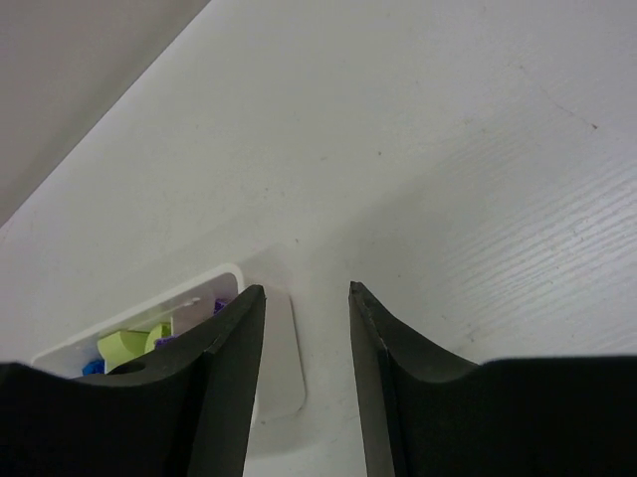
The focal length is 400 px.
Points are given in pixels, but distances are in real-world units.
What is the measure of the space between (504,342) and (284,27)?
334 millimetres

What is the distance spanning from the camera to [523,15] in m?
0.242

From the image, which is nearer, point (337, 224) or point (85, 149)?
point (337, 224)

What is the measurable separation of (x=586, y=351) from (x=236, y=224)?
0.259m

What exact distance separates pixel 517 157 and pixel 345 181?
0.369 feet

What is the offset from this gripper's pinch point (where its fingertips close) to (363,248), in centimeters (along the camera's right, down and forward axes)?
(3.4, -1.4, 11.3)

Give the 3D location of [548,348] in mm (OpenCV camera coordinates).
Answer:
(112, 52, 191)

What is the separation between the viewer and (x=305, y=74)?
339 millimetres

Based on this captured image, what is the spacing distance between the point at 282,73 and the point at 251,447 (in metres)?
0.309

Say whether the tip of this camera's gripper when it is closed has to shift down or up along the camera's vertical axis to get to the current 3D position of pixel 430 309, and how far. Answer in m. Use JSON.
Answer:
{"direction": "down", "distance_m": 0.020}

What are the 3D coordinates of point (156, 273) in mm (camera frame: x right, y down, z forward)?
(-159, 32, 382)

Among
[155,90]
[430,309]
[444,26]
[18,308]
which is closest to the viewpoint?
[430,309]

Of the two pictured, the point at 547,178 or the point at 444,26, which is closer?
the point at 547,178

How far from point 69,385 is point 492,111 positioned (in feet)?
0.835

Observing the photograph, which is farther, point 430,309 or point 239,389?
point 430,309

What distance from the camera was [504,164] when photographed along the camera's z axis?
0.740ft

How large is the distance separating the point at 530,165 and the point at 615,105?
4.9cm

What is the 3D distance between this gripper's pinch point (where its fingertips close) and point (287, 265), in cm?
14.6

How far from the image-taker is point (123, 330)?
0.304m

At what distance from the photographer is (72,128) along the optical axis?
57.1cm

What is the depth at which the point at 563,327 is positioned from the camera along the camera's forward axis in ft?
0.622

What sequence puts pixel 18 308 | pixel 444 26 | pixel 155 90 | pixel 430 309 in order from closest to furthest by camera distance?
pixel 430 309 → pixel 444 26 → pixel 155 90 → pixel 18 308

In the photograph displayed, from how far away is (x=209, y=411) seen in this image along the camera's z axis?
7.6 centimetres

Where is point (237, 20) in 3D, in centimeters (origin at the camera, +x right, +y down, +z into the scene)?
(-9.0, -23.9, 42.1)

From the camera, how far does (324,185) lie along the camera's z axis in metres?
0.295

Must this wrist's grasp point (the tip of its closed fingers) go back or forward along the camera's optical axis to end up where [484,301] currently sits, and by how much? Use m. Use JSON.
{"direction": "forward", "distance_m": 0.063}

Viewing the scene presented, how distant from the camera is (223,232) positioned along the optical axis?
0.344 metres
